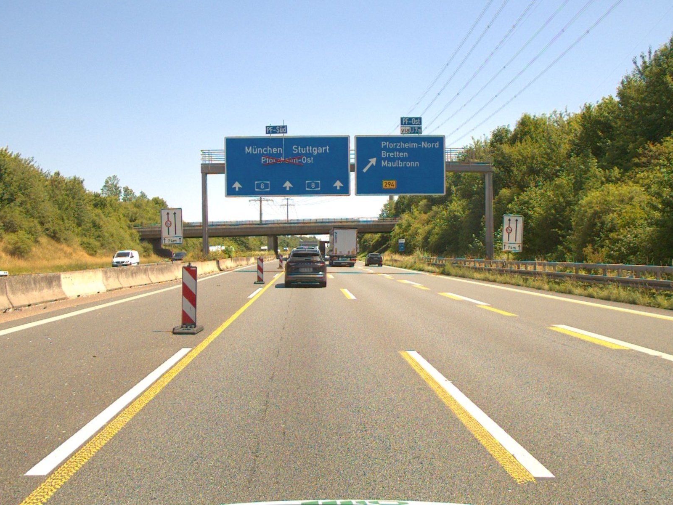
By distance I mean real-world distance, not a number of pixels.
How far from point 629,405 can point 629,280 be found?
18.2 meters

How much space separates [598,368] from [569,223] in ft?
111

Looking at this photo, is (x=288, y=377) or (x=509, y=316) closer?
(x=288, y=377)

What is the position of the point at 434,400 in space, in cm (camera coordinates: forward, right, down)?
(718, 103, 148)

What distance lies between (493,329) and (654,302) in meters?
9.69

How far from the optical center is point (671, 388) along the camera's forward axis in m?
8.04

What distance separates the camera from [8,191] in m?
78.8

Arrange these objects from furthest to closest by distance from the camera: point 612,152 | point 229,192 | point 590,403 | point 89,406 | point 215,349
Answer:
1. point 229,192
2. point 612,152
3. point 215,349
4. point 590,403
5. point 89,406

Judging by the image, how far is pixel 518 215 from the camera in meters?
47.2

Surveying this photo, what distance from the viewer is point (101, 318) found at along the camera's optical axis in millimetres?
15249

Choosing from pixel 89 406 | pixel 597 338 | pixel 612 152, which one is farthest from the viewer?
pixel 612 152

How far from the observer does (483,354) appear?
1055 cm

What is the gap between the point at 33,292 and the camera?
1867cm

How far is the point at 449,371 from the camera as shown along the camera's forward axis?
29.3 feet

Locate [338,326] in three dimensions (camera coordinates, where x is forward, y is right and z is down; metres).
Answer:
(14.21, 0.04, 1.47)

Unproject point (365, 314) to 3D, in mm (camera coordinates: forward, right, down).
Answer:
(16931, 717, 1474)

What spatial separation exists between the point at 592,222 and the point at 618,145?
34.2 ft

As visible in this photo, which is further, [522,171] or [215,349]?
[522,171]

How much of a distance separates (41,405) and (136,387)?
3.65 ft

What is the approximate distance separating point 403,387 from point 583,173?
39.6 meters

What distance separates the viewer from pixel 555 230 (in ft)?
136

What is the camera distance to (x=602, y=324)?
1547cm
